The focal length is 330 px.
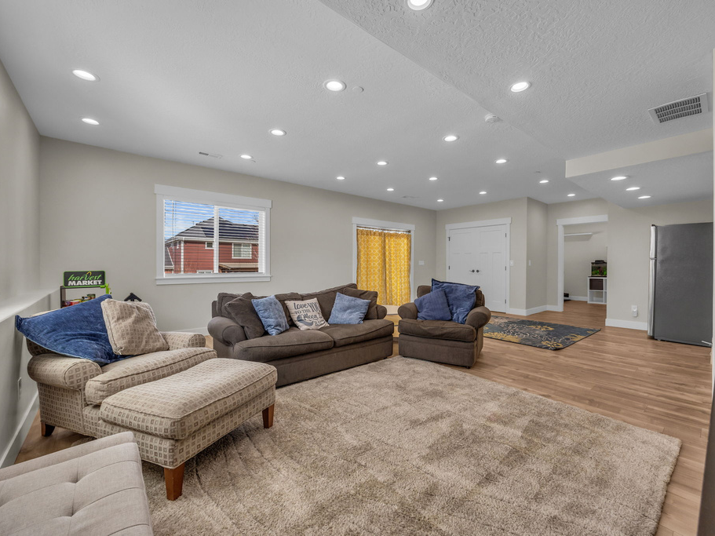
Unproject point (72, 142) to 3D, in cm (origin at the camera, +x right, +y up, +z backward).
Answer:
(-341, 151, -406)

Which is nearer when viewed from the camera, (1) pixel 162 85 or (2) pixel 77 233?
(1) pixel 162 85

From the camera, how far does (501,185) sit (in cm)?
582

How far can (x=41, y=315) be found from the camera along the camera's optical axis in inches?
83.6

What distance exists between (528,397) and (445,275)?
227 inches

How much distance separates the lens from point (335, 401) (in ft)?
8.74

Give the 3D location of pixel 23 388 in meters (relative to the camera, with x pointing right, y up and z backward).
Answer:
(-2.22, -0.80, -2.26)

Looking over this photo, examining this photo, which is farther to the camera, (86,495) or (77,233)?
(77,233)

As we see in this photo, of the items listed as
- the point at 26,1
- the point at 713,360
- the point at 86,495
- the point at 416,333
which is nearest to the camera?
the point at 86,495

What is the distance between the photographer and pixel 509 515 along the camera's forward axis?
1.44m

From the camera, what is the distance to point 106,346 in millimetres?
2232

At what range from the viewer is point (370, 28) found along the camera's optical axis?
5.70ft

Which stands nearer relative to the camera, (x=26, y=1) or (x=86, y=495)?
(x=86, y=495)

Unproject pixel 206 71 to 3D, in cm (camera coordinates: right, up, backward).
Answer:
(-112, 147, -250)

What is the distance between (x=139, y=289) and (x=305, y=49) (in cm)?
384

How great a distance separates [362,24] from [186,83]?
169 centimetres

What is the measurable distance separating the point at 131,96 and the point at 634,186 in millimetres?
5786

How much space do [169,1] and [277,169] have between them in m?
3.21

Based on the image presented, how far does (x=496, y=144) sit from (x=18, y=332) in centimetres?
456

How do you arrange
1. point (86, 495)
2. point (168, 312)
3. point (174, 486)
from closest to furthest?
1. point (86, 495)
2. point (174, 486)
3. point (168, 312)

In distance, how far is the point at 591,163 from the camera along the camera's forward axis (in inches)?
149

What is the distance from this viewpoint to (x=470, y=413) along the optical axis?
242 centimetres

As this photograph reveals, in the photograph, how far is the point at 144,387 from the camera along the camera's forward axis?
70.6 inches
